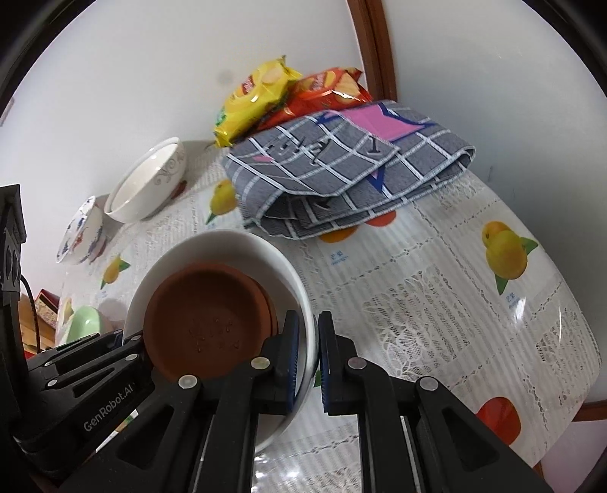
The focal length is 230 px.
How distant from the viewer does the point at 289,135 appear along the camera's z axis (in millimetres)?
268

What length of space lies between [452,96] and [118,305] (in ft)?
2.15

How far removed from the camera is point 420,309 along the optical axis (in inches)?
6.70

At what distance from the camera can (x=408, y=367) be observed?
151 mm

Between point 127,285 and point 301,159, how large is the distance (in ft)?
1.02

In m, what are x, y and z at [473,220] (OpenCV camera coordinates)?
(0.169, -0.039, 0.194)

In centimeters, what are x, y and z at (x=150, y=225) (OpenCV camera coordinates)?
(-26.5, -5.5, 32.5)

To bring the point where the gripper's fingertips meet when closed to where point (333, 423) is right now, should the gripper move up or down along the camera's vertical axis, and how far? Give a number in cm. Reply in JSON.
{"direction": "down", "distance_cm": 8.7}

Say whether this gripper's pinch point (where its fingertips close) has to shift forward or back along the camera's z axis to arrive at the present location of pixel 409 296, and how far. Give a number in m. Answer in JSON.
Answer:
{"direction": "forward", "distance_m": 0.049}

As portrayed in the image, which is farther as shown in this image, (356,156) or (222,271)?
(356,156)

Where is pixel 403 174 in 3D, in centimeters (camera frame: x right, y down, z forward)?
(9.7, -8.6, 21.6)

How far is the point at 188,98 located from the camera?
345 millimetres

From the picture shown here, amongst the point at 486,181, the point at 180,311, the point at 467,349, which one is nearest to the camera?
the point at 180,311

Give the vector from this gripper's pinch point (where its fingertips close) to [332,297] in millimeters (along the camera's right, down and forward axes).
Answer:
(20, -3, 67)

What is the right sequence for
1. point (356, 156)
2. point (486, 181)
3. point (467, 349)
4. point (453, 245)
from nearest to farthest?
1. point (467, 349)
2. point (453, 245)
3. point (356, 156)
4. point (486, 181)

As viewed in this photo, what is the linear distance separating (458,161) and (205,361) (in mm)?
286

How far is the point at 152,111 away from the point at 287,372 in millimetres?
527

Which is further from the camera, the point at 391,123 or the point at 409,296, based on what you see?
the point at 391,123

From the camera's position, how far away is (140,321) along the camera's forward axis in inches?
4.71

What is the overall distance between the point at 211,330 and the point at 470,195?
27.3 cm

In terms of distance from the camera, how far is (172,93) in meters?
0.32

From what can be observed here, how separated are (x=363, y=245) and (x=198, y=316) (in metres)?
0.15

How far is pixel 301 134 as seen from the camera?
0.26 metres

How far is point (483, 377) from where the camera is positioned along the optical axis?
126 mm

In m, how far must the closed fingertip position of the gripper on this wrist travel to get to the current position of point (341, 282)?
0.08

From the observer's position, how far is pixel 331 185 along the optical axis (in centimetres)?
22.3

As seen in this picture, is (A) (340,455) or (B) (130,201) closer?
(A) (340,455)
